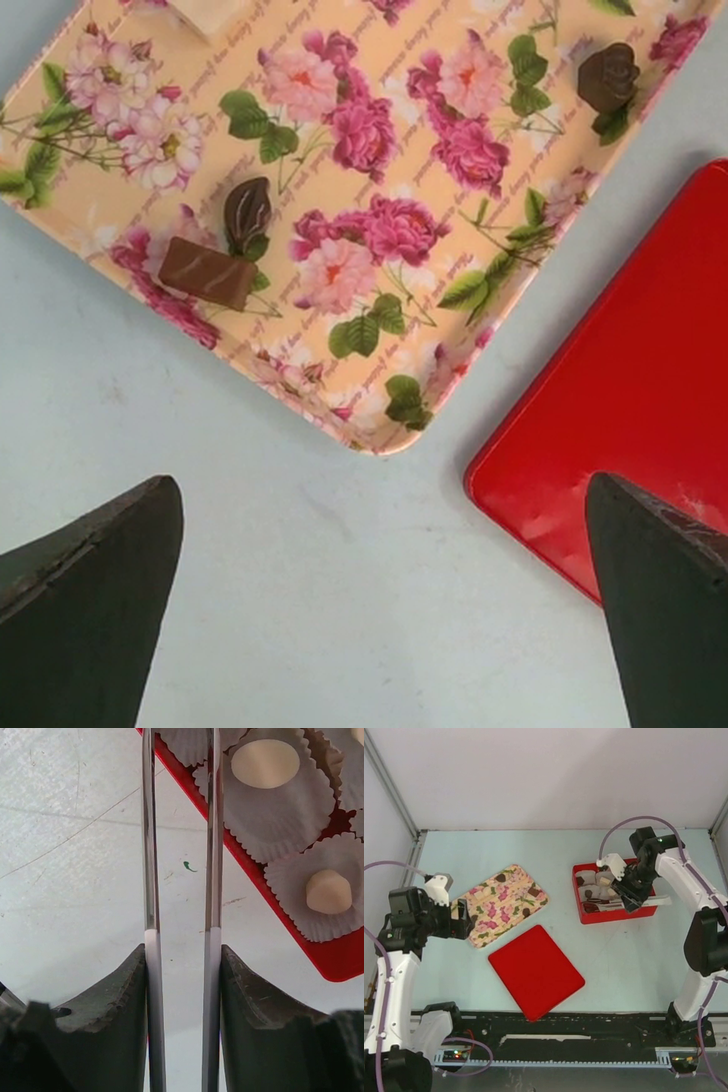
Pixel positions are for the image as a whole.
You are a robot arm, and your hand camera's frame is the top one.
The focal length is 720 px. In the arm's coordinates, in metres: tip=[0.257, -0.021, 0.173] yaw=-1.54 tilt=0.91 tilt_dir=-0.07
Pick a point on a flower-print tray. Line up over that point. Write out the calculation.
Flower-print tray: pixel (415, 409)
Where the gripper would land: (340, 450)
Error right in the picture ~ 0.033 m
Error up in the picture ~ 0.018 m
Picture right, in the arm's axes = (cos(yaw), sin(yaw)) = (cos(-1.54), sin(-1.54)) = (0.031, -1.000)
Picture up, in the arm's axes = (-sin(yaw), cos(yaw)) = (1.000, 0.031)
Move = error right * picture right + error up * picture up = 0.033 * (0.031, -1.000) + 0.018 * (1.000, 0.031) = (0.019, -0.032) m
New position = tip + move = (0.257, -0.021) + (0.019, -0.032) = (0.276, -0.053) m
Length of the move = sqrt(0.019**2 + (-0.032)**2) = 0.037 m
Lined up before moving (within 0.02 m)? 0.037 >= 0.02, so no
